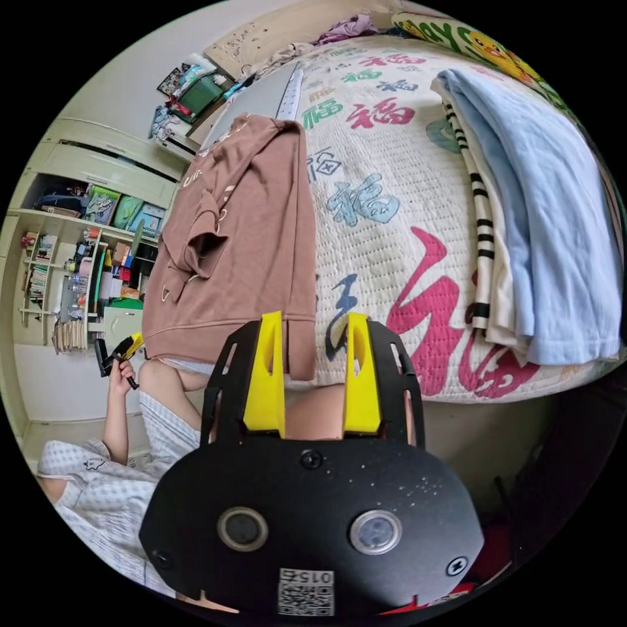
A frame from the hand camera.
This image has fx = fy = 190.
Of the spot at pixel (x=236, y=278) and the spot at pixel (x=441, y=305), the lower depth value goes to the spot at pixel (x=441, y=305).
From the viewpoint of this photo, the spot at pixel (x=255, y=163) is 11.7 inches away.
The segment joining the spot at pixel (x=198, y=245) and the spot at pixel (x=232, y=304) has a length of 6.3 inches.
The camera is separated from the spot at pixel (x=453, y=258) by 6.8 inches.
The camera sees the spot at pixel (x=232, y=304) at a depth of 11.3 inches.
